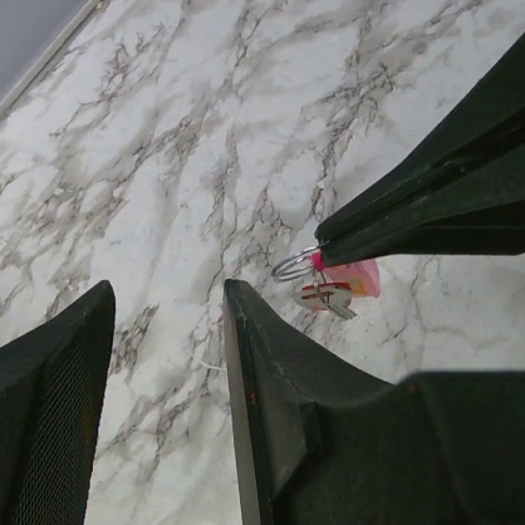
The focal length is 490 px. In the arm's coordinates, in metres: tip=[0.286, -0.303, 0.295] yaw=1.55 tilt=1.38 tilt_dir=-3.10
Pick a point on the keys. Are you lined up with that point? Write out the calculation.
Keys: pixel (323, 294)
Spot straight below the gripper: (282, 416)
Error right in the picture ≈ 0.045 m
Error up in the picture ≈ 0.023 m
Picture right, in the arm's axes = (cos(yaw), sin(yaw)) = (cos(1.55), sin(1.55)) = (0.021, 1.000)
Picture up, in the arm's axes = (-sin(yaw), cos(yaw)) = (-1.000, 0.021)
Move = error right · picture right + error up · picture up = 0.045 · (0.021, 1.000) + 0.023 · (-1.000, 0.021) = (-0.022, 0.045) m
Goal = tip + move = (0.286, -0.303) + (-0.022, 0.045) = (0.264, -0.258) m
Distance to move = √((-0.022)² + 0.045²) = 0.050 m
Lined up (within 0.02 m)? 0.050 ≥ 0.02, so no
